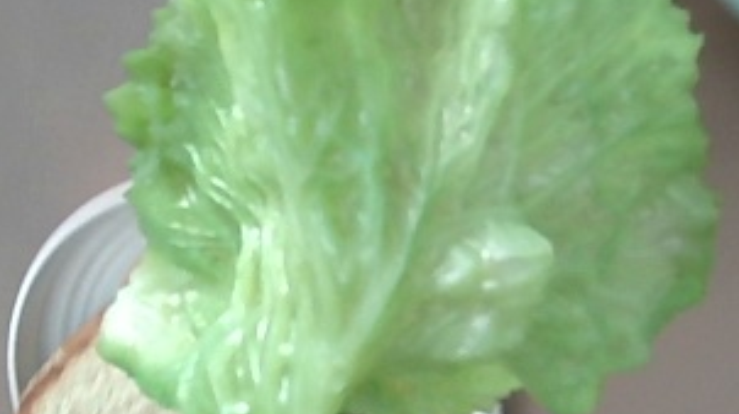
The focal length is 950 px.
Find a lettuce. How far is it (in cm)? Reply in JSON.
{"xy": [407, 113], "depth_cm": 13.4}
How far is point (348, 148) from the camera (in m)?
0.13
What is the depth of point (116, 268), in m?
0.38
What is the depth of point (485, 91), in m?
0.14
